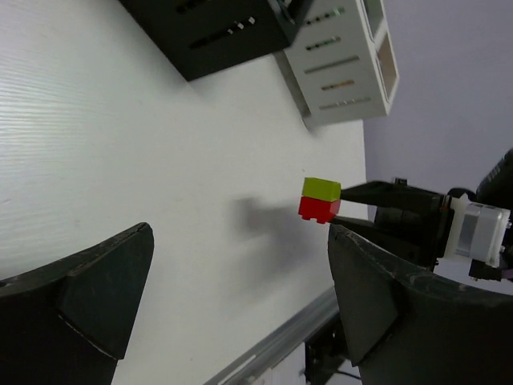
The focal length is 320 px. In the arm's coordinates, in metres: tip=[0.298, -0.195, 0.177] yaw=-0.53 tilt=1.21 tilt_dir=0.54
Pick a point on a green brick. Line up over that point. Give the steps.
Green brick: pixel (317, 188)
Where the gripper would land: (82, 225)
Gap right in the picture ~ 0.179 m
Gap up in the picture ~ 0.037 m
Picture right, in the arm's axes = (cos(yaw), sin(yaw)) = (cos(-0.53), sin(-0.53)) = (0.863, -0.506)
Picture up, in the arm's axes = (-sin(yaw), cos(yaw)) = (0.506, 0.863)
Move = gap right * picture right + gap up * picture up = 0.179 * (0.863, -0.506) + 0.037 * (0.506, 0.863) = (0.173, -0.059) m
Target = tip + move = (0.298, -0.195) + (0.173, -0.059) = (0.471, -0.254) m
Distance to move = sqrt(0.173**2 + (-0.059)**2) = 0.183 m
Lined up already (within 0.02 m)? 0.183 >= 0.02, so no
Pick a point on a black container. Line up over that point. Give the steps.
Black container: pixel (207, 36)
Where the gripper would land: (82, 225)
Gap right in the picture ~ 0.066 m
Gap up in the picture ~ 0.164 m
Picture right, in the arm's axes = (cos(yaw), sin(yaw)) = (cos(-0.53), sin(-0.53)) = (0.863, -0.506)
Picture up, in the arm's axes = (-sin(yaw), cos(yaw)) = (0.506, 0.863)
Move = gap right * picture right + gap up * picture up = 0.066 * (0.863, -0.506) + 0.164 * (0.506, 0.863) = (0.140, 0.108) m
Target = tip + move = (0.298, -0.195) + (0.140, 0.108) = (0.438, -0.087) m
Distance to move = sqrt(0.140**2 + 0.108**2) = 0.177 m
Lined up already (within 0.02 m)? 0.177 >= 0.02, so no
